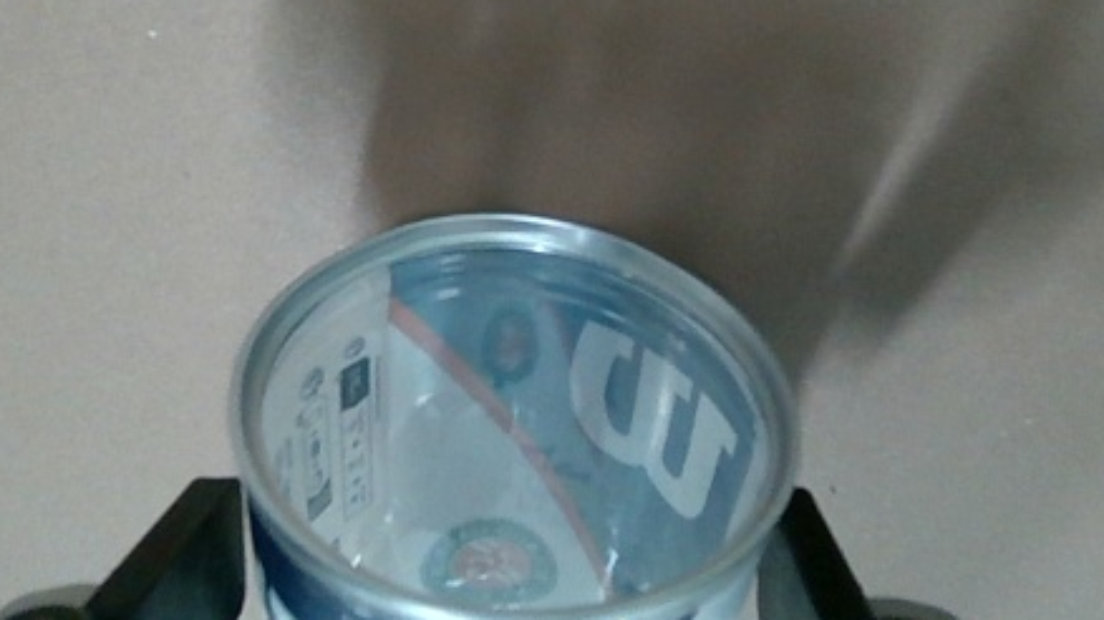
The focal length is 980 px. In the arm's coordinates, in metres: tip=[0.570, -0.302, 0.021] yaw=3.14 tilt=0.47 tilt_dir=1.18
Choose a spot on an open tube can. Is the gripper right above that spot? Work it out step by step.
Open tube can: pixel (505, 512)
Going straight down, the gripper lands at: (510, 518)
Error right in the image ≈ -0.001 m
Error up in the image ≈ 0.001 m
Image right, in the arm's axes = (cos(yaw), sin(yaw)) = (cos(3.14), sin(3.14)) = (-1.000, 0.002)
Image up, in the arm's axes = (-sin(yaw), cos(yaw)) = (-0.002, -1.000)
Move = error right × image right + error up × image up = -0.001 × (-1.000, 0.002) + 0.001 × (-0.002, -1.000) = (0.001, -0.001) m
Target = tip + move = (0.570, -0.302) + (0.001, -0.001) = (0.571, -0.303) m
Distance to move = √(0.001² + (-0.001)²) = 0.001 m
Lined up (within 0.02 m)? 0.001 < 0.02, so yes
